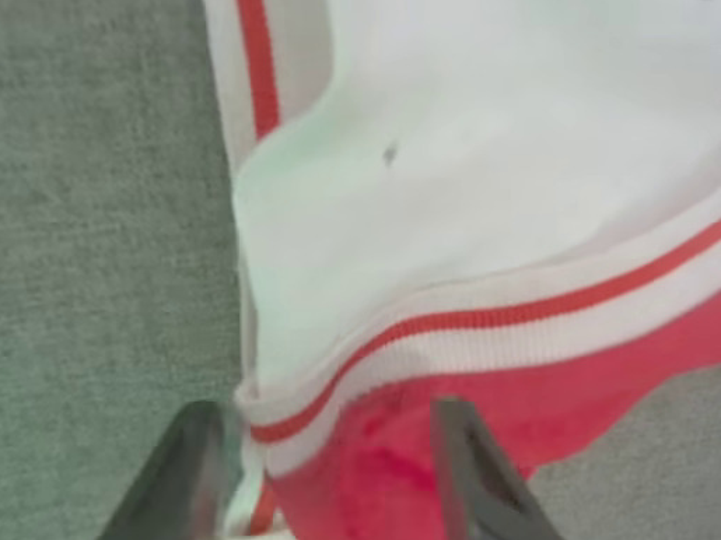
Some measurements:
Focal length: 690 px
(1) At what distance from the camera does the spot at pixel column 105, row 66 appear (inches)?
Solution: 3.9 in or so.
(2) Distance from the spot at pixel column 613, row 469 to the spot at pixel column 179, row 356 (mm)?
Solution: Straight line: 102 mm.
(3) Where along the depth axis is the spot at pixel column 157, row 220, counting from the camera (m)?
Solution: It's 0.106 m away.
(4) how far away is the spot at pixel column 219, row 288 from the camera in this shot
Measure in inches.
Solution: About 4.4 in from the camera.
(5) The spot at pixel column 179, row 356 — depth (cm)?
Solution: Around 11.5 cm.
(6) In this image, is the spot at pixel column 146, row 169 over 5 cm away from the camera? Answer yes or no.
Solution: yes
